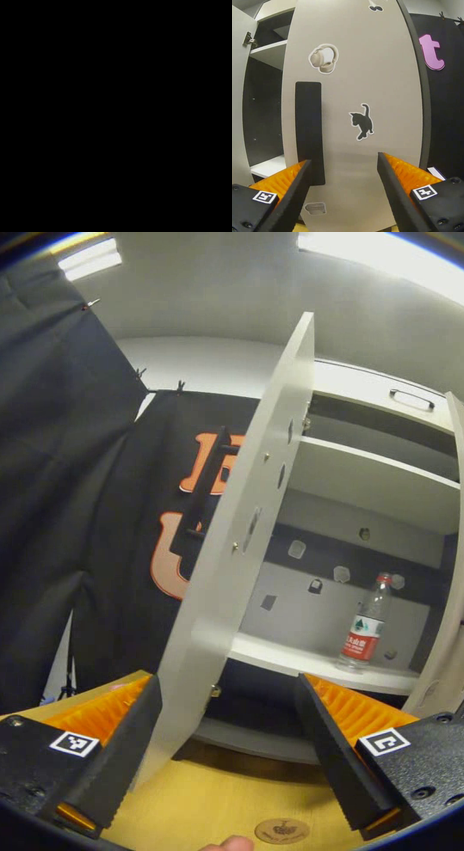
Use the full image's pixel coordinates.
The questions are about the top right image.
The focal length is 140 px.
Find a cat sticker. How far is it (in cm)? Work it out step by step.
Position in the image: (361, 121)
Opposite edges: (350, 124), (371, 119)
Size in the image = sqrt((371 - 350)^2 + (124 - 119)^2) = 22 px
Real size ≈ 3.5 cm
Distance = focal length * real size / size in the image = 140 * 3.5 / 22 = 22.3 cm
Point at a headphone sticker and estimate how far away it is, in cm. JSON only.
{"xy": [323, 58], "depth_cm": 23.0}
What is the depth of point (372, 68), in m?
0.230
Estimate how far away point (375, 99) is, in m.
0.224
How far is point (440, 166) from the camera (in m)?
0.553
